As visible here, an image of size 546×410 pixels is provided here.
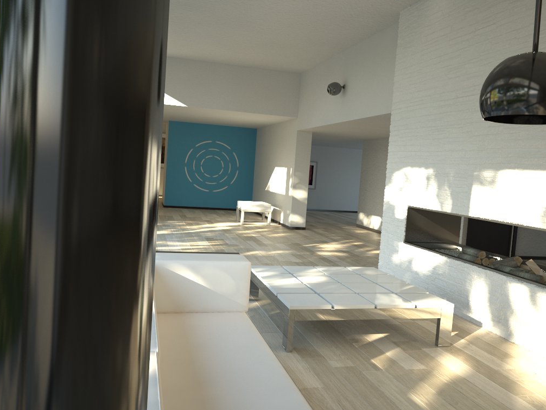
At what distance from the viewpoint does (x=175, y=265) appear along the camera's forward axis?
253 cm

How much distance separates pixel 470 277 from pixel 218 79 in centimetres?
624

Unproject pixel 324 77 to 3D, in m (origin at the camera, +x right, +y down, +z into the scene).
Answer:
(0.87, -2.14, 8.08)

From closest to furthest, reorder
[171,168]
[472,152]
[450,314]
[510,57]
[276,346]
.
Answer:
[510,57]
[276,346]
[450,314]
[472,152]
[171,168]

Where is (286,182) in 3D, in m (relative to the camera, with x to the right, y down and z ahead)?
(0.27, -0.47, 9.92)

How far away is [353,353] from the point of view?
3166 mm

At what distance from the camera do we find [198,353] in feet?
6.70

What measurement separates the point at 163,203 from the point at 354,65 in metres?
7.41

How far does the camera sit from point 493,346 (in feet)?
11.5

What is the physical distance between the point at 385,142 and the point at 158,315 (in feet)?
26.7

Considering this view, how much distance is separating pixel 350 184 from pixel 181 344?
12.9 metres

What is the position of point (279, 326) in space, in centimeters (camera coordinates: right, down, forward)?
(5, 91, 360)

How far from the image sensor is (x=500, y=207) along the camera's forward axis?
3.80 m

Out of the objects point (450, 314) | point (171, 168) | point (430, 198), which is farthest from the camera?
point (171, 168)

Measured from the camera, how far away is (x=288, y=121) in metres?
9.98

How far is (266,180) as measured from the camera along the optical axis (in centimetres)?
1151

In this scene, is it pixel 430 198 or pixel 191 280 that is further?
pixel 430 198

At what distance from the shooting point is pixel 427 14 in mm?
4912

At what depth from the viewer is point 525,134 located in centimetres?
360

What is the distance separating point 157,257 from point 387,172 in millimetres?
3620

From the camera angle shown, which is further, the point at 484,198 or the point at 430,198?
the point at 430,198

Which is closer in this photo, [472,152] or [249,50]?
[472,152]

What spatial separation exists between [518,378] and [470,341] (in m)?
0.62
